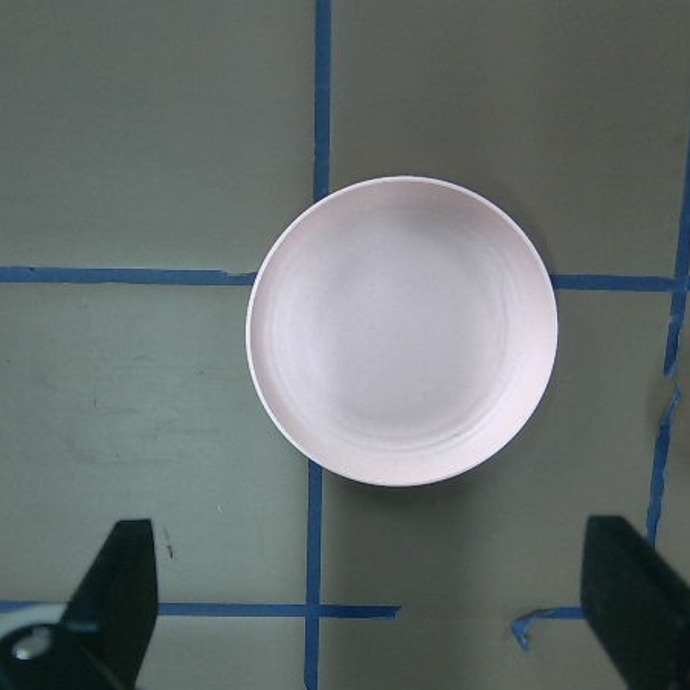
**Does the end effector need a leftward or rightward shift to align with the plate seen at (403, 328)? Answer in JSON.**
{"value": "right"}

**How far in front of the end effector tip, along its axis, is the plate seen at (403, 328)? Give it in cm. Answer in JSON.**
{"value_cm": 31.8}

